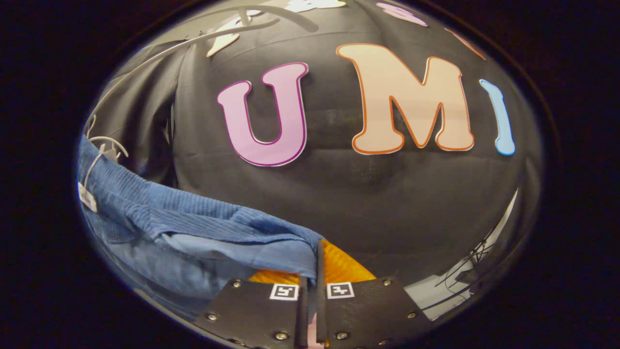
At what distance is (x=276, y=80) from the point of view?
0.286 metres

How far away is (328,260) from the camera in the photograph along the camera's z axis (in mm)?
98

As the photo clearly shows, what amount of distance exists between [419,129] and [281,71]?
339 millimetres

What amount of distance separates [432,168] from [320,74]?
0.355m

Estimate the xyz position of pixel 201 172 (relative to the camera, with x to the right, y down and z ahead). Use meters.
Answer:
(-0.408, -0.025, 0.474)

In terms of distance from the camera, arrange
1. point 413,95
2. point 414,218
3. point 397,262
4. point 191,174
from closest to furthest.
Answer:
1. point 413,95
2. point 414,218
3. point 397,262
4. point 191,174

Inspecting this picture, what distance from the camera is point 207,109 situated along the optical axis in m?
0.378

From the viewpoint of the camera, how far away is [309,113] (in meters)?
0.310

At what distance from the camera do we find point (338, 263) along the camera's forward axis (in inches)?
3.66

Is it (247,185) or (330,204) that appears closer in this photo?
(330,204)

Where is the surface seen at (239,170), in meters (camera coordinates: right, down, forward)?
(-0.216, -0.028, 0.428)

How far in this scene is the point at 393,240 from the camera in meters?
0.389

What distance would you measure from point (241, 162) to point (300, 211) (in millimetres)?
232

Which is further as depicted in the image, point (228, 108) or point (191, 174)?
point (191, 174)

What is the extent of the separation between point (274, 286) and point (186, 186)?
71.0cm

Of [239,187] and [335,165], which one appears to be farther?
[239,187]

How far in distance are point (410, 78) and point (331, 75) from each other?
17.5cm

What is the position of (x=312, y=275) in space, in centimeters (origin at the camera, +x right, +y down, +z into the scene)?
(0.1, 6.8, 7.8)

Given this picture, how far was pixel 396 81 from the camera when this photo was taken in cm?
21.8

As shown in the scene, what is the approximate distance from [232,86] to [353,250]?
2.230 ft

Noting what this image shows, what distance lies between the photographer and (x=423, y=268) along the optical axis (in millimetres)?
404

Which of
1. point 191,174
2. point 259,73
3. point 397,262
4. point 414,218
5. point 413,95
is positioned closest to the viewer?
point 413,95

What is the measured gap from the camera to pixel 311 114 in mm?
309
